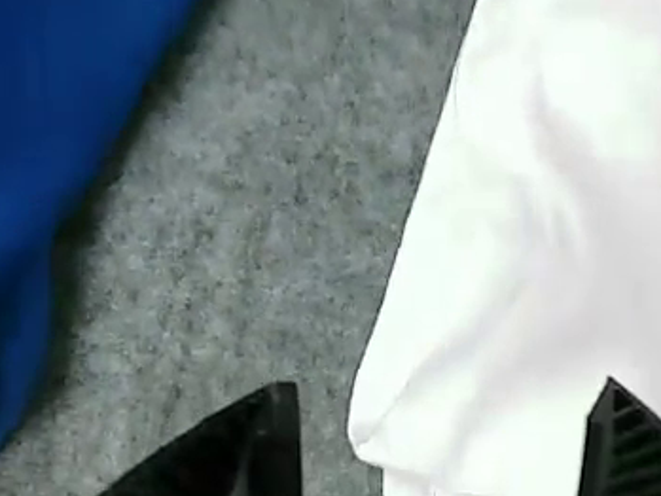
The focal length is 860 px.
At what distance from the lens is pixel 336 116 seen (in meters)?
0.196

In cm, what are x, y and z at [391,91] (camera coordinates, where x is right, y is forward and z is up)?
(1.4, 19.5, 3.5)

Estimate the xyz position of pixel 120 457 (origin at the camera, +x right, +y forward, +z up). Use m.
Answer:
(-0.050, 0.206, -0.050)

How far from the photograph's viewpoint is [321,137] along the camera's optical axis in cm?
19.7

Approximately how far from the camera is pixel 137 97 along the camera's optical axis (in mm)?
189

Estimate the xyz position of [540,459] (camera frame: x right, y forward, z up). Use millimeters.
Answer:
(49, 201, -49)

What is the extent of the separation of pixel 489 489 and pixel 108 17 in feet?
0.442

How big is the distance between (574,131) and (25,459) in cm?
15.0

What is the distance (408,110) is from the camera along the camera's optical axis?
195 mm

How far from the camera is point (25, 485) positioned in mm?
207

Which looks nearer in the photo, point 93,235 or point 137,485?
point 137,485

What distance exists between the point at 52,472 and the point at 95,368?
0.092ft

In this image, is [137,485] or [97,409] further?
[97,409]

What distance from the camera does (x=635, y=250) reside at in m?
0.196

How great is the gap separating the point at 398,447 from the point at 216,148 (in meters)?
0.082

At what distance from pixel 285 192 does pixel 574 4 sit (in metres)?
0.076

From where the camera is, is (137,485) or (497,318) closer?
(137,485)

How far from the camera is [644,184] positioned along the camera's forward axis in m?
0.195

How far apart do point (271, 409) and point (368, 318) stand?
0.081 m

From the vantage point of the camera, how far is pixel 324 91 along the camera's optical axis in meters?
0.196

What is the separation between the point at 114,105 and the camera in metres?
0.183
